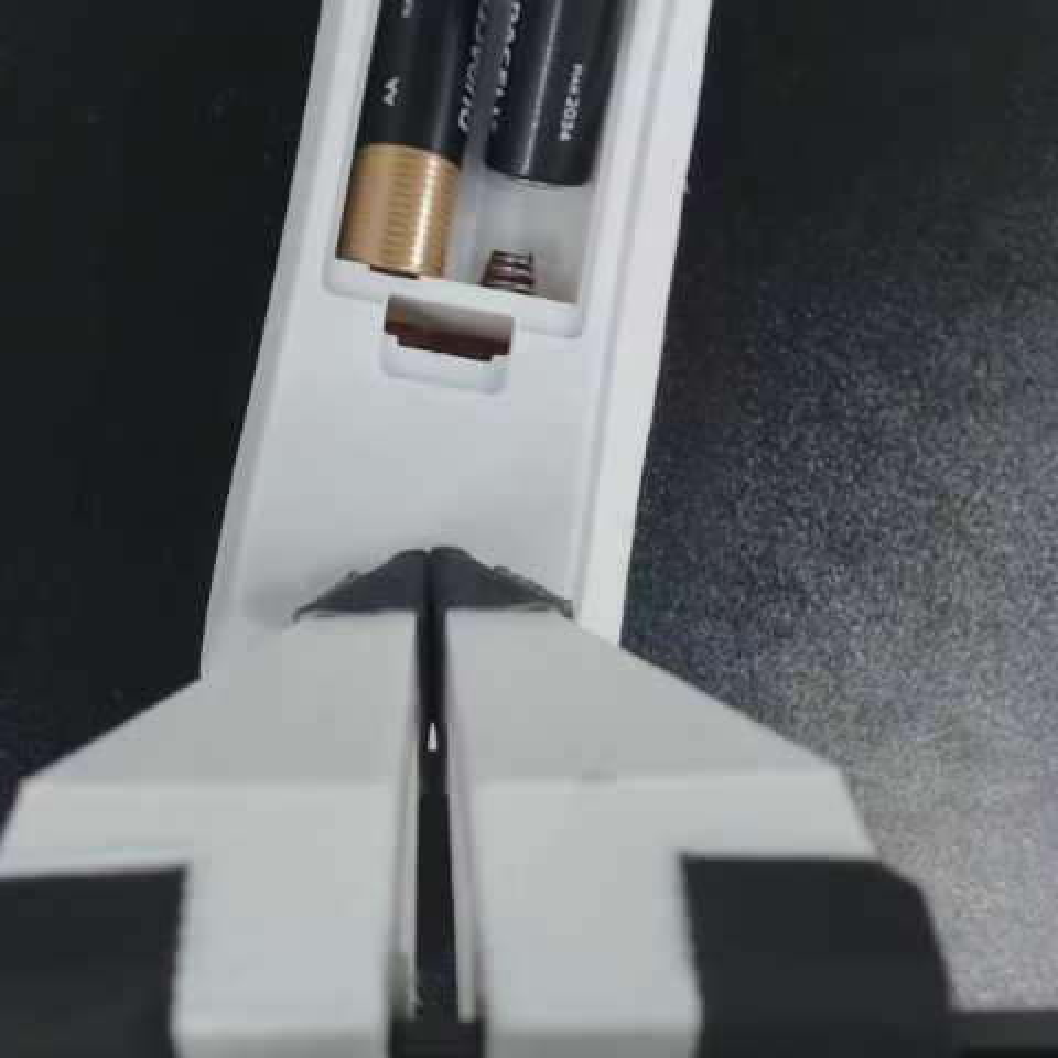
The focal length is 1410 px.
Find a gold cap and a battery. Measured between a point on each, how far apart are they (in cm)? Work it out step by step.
Gold cap: at (402, 197), depth ~ 17.4 cm
Battery: at (560, 42), depth ~ 17.4 cm
Offset in the image plane ~ 2.7 cm
Depth offset = 17.4 - 17.4 = 0.0 cm
Straight-line distance = sqrt(offset in the image plane**2 + depth offset**2) = sqrt(2.7**2 + 0.0**2) = 2.7 cm
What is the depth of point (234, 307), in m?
0.19
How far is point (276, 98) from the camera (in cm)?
19.6
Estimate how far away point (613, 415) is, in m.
0.18
